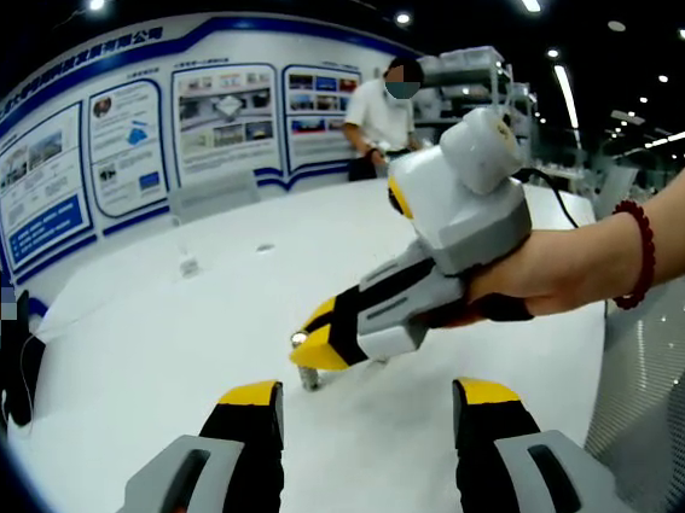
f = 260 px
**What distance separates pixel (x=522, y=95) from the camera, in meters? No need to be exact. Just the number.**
2.26

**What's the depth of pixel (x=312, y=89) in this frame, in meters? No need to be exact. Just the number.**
2.15

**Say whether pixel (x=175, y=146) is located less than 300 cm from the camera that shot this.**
Yes

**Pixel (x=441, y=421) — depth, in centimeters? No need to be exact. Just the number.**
16

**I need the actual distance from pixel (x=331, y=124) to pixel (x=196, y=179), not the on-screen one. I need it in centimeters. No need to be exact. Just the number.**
145

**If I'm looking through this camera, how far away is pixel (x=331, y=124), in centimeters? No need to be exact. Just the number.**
242

